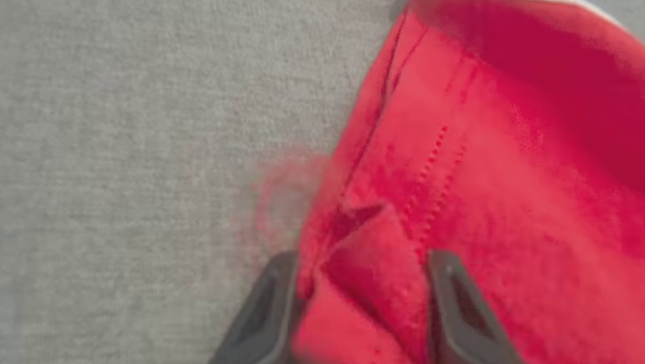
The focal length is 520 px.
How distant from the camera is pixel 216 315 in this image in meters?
0.10

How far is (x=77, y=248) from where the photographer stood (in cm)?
9.7

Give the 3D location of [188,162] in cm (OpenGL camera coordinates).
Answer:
(-2.8, 0.4, -11.3)

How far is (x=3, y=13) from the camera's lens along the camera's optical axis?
12.3cm

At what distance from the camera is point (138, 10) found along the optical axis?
134mm

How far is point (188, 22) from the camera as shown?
0.14 metres

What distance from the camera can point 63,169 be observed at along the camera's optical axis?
0.342 ft

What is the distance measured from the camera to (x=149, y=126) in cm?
11.5

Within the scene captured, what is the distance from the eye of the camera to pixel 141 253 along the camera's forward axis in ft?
0.33

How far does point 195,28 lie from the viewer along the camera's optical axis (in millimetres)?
136
